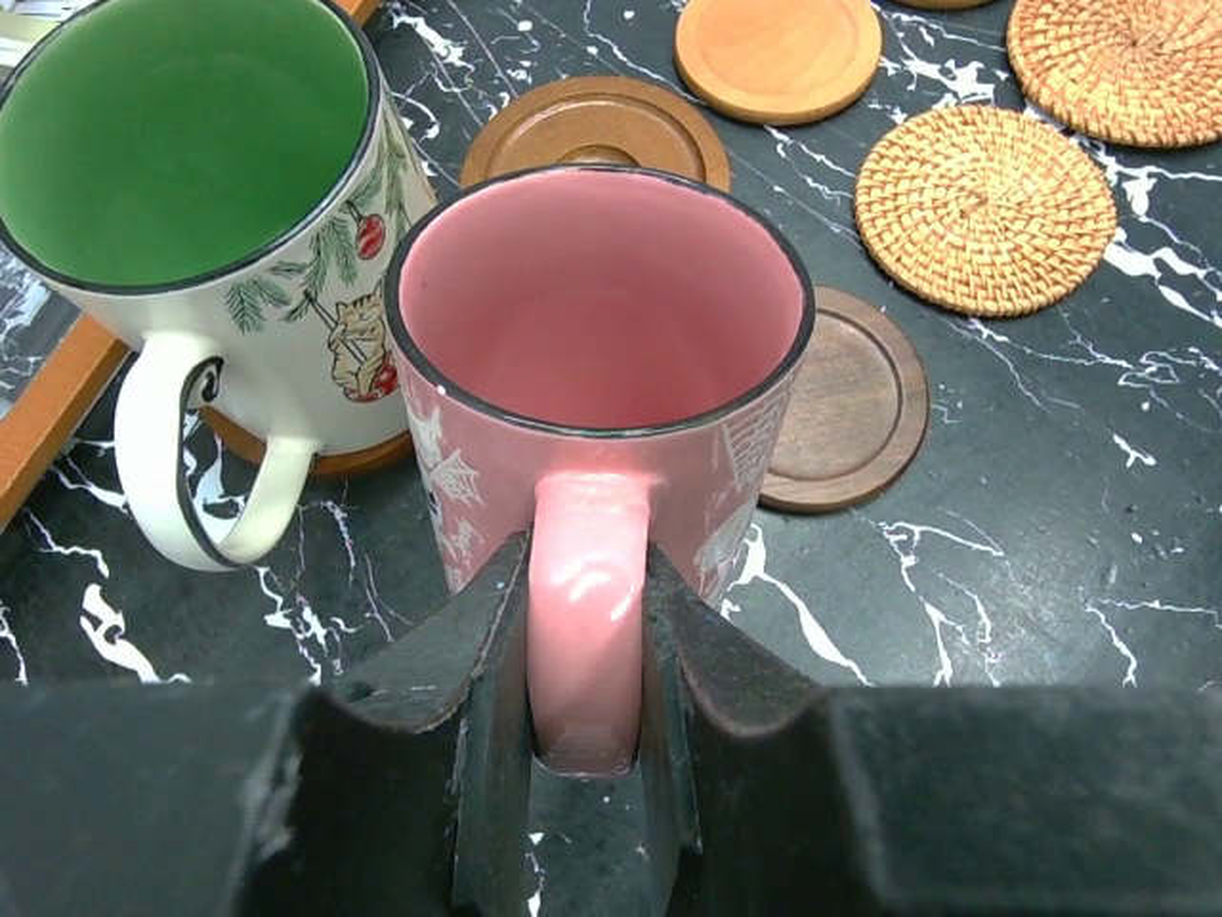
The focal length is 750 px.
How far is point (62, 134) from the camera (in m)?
0.202
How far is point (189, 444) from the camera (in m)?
0.287
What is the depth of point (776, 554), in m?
0.260
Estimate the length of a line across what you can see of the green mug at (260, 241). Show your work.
Real size ~ 9.1 cm
Opposite edges: (96, 320), (419, 165)
Size in the image = sqrt((419 - 96)**2 + (320 - 165)**2) = 358 px
